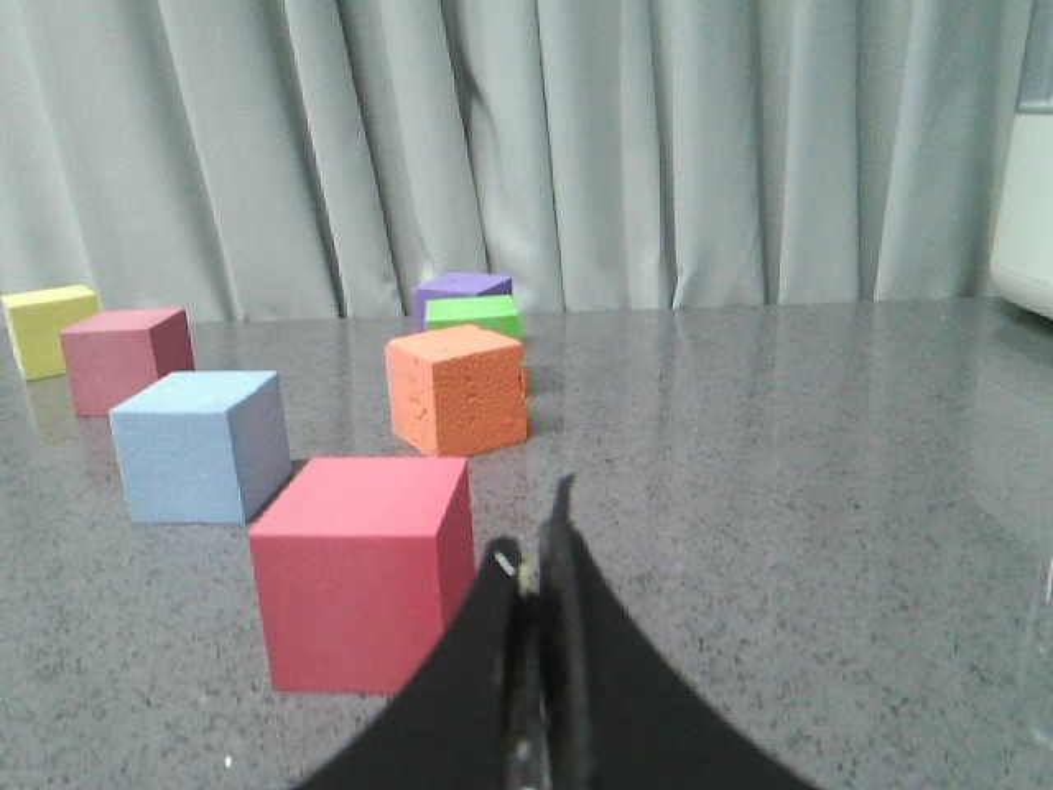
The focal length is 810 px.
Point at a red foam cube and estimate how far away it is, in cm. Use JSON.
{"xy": [364, 555], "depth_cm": 25.9}
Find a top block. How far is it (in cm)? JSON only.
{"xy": [35, 313], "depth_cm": 63.6}
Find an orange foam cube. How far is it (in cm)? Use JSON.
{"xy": [458, 377], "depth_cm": 44.5}
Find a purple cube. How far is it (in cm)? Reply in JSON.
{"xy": [458, 283], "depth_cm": 64.1}
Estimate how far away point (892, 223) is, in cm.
74.3
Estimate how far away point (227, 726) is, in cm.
26.4
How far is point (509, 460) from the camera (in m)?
0.46
